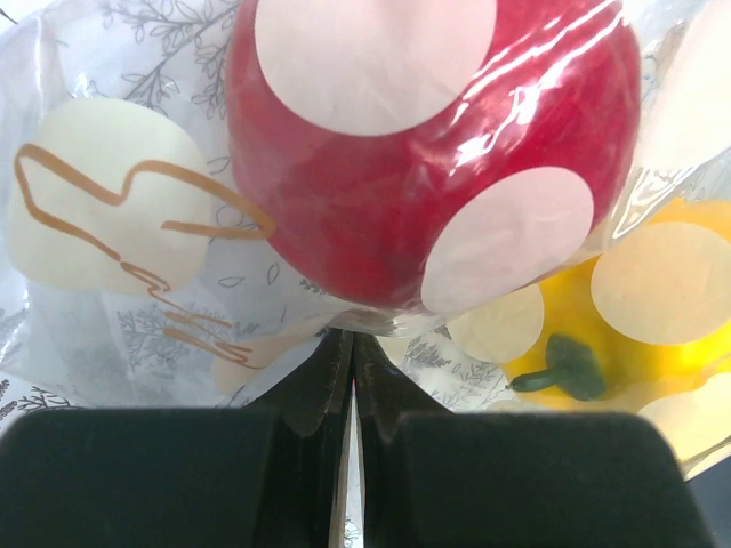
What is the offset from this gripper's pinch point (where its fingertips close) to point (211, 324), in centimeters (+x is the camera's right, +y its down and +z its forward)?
(-4.2, -0.4, -1.6)

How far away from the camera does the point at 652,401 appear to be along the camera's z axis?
0.117m

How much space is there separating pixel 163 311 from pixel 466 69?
10.1 centimetres

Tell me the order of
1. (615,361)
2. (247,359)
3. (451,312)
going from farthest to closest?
(247,359)
(615,361)
(451,312)

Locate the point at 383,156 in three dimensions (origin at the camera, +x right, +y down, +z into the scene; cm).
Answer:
(0.4, -1.9, 7.0)

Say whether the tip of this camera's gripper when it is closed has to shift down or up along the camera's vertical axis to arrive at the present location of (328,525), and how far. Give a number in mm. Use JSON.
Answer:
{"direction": "down", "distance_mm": 21}

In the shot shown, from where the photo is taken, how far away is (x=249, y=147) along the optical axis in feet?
0.262

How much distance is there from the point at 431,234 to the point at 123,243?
79 millimetres

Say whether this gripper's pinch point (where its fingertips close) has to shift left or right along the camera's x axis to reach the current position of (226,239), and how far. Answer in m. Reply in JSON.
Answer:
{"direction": "left", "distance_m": 0.034}

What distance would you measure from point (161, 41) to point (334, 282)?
0.222 ft

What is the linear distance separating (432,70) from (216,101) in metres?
0.064

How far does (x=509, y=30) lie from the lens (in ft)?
0.211

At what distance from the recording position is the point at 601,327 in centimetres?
11.5

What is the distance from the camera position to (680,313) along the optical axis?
105 millimetres

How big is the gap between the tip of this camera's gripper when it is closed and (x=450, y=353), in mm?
35

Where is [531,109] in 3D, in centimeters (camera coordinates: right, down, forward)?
(2.7, -2.6, 6.9)

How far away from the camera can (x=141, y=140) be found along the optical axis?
10.4 centimetres

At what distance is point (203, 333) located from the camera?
0.437 ft

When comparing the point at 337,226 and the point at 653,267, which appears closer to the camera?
the point at 337,226

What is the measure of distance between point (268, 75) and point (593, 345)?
104mm

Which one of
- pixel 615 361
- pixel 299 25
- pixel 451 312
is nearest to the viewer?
pixel 299 25

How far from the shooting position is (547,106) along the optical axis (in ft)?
0.226

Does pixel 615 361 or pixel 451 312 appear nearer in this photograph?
pixel 451 312

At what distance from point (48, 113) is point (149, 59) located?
0.081 feet

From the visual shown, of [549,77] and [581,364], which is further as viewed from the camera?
[581,364]

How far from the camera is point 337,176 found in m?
0.073

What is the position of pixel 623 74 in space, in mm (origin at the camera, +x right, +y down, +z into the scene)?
(43, -33, 72)
